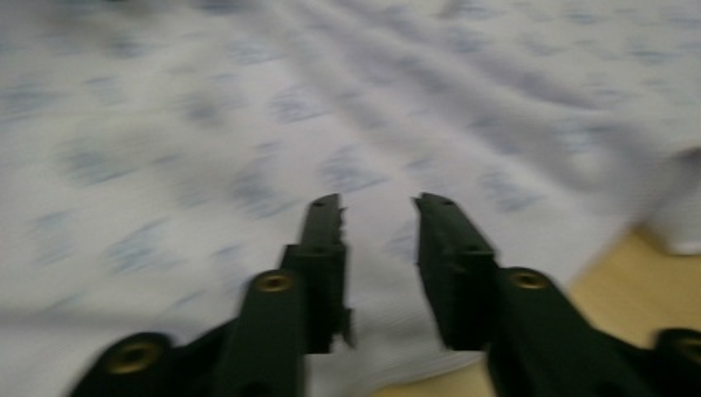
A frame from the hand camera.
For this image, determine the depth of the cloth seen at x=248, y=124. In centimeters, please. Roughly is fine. Around 20 centimeters.
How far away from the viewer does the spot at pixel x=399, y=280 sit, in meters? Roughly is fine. Around 0.17 meters.
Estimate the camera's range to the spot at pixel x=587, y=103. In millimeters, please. Around 230 millimeters.
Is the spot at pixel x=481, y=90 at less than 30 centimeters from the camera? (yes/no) Yes.
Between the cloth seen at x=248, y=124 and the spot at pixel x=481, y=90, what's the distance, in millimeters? Around 146 millimeters.
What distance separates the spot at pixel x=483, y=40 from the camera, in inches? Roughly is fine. Around 10 inches.
